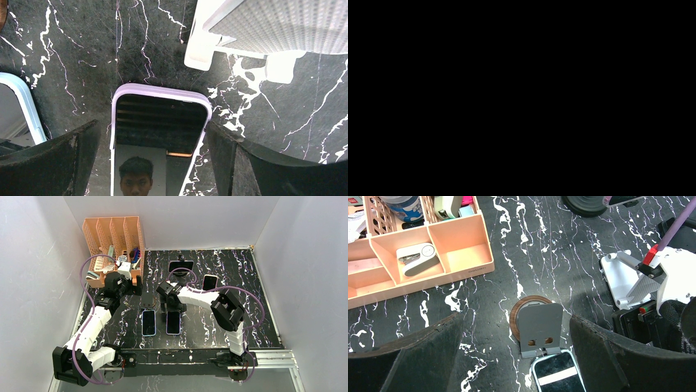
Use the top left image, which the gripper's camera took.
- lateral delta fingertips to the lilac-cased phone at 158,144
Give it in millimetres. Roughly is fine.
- 4 mm right
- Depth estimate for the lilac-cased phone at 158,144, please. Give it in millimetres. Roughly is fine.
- 166 mm
